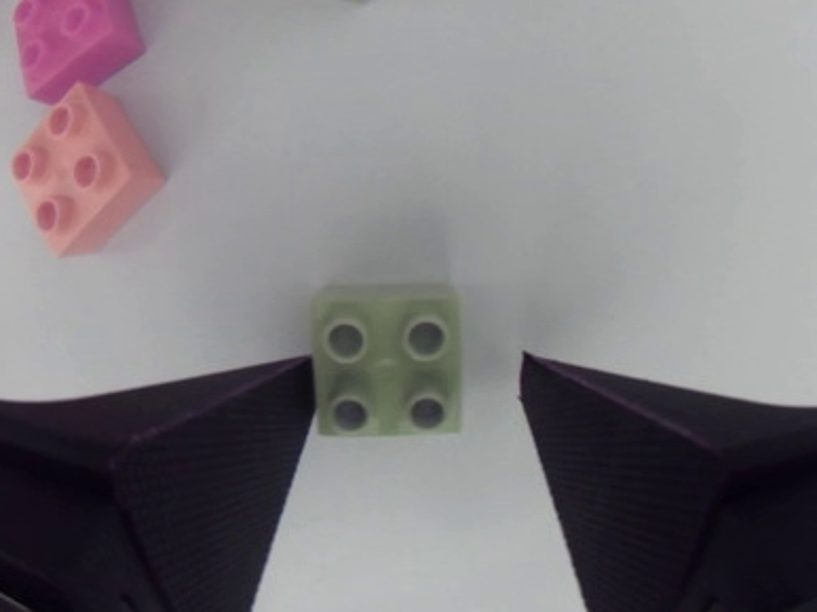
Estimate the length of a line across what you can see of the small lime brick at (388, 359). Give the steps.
True span ~ 3.2 cm
Edges: (313, 362), (461, 358)
Span in pixels = sqrt((461 - 313)**2 + (362 - 358)**2) = 148 px
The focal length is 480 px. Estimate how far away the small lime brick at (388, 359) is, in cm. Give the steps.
Distance = focal length * true span / span in pixels = 480 * 3.2 / 148 = 10.4 cm
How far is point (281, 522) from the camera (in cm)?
11.6
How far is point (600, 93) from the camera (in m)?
0.116
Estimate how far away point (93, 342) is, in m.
0.110
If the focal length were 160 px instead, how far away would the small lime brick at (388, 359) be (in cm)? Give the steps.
Distance = focal length * true span / span in pixels = 160 * 3.2 / 148 = 3.5 cm
